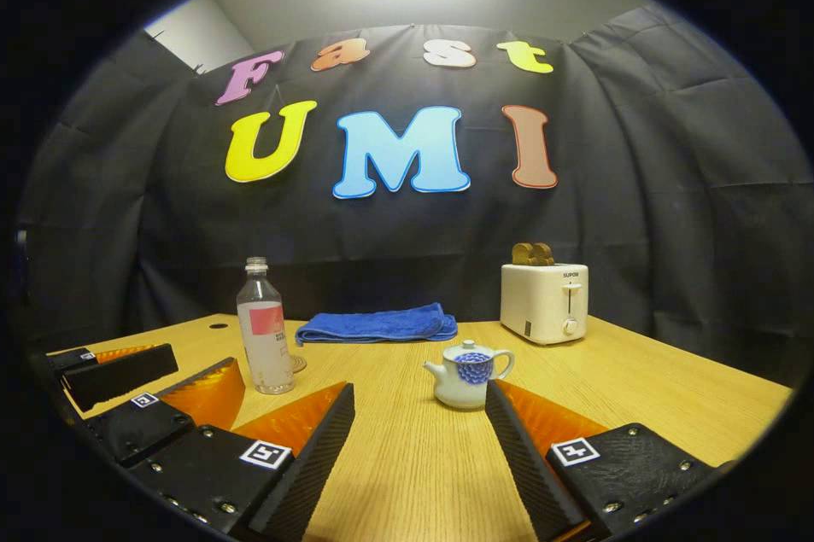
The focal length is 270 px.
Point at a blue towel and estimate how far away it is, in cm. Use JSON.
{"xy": [411, 324], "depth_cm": 58.6}
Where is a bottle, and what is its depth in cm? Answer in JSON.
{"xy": [259, 297], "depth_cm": 29.9}
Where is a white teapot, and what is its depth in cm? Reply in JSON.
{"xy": [464, 374], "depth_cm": 27.5}
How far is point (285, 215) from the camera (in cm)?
66.3
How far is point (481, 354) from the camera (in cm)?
28.2
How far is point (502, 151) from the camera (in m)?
0.66
